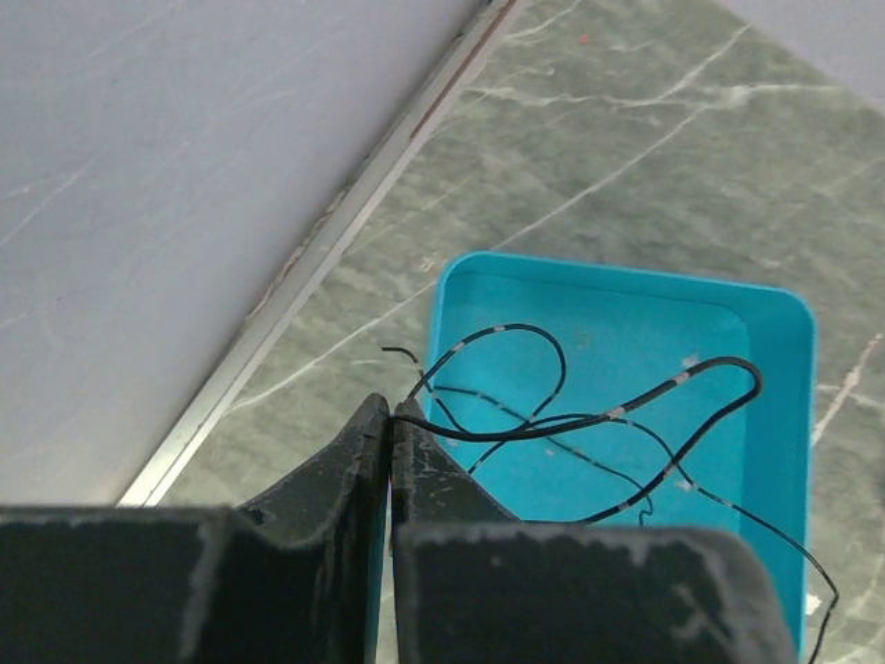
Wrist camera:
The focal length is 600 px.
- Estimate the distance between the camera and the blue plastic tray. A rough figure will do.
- Judging by eye, the blue plastic tray is 33 centimeters from the camera.
